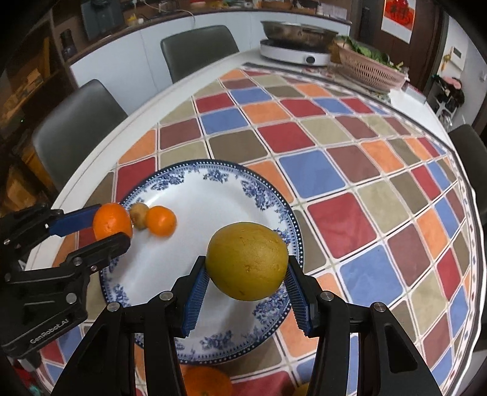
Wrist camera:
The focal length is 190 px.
Q1. In the picture, would the yellow-green pear be moved right or left to get to the small brown fruit near (139, 213)? Answer in JSON.
A1. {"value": "left"}

Q2. Judging by depth from the camera, is the yellow-green pear closer or farther than the small brown fruit near (139, 213)? Answer in JSON.
A2. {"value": "closer"}

Q3. With the camera as the reference point, is the yellow-green pear farther or closer than the chequered cloth near (350, 171)? Answer in JSON.
A3. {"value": "closer"}

Q4. Relative to the chequered cloth near (350, 171), which way is the small brown fruit near (139, 213) in the photo: right or left? Answer in JSON.
A4. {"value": "left"}

Q5. Is the yellow-green pear narrow enough to fit in the gripper, which opens to 2 centimetres? Answer in JSON.
A5. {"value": false}

